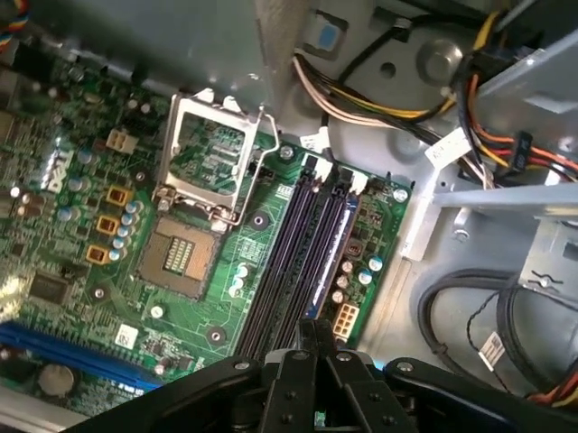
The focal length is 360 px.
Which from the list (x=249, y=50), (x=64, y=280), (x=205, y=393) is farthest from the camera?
(x=64, y=280)

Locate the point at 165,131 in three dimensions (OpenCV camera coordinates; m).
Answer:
(-0.073, -0.053, 0.211)

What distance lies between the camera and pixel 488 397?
8.9 cm

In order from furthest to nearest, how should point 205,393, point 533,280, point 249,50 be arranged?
1. point 533,280
2. point 249,50
3. point 205,393

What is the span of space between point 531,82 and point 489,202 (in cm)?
5.1

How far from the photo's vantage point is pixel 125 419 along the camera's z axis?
76mm

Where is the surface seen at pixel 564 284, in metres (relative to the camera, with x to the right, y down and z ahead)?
(0.135, 0.031, 0.173)

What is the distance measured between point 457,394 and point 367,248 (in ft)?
0.415

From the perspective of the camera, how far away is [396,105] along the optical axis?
220 millimetres

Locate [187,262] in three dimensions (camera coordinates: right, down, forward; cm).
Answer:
(-6.1, 2.5, 21.4)

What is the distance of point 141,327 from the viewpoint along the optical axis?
216mm

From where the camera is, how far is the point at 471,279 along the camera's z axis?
8.62 inches

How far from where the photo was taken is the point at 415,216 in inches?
8.72

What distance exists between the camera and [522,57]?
0.468 ft

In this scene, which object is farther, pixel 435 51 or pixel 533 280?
pixel 435 51

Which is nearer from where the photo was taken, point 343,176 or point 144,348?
point 343,176

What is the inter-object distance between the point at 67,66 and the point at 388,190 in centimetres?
20.4

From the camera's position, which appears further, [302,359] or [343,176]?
[343,176]

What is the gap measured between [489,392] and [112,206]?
20.5 centimetres

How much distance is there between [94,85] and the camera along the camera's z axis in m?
0.209

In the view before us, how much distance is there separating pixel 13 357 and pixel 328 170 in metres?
0.217

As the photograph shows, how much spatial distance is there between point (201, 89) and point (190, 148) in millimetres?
35

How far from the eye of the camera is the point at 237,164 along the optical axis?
195 millimetres
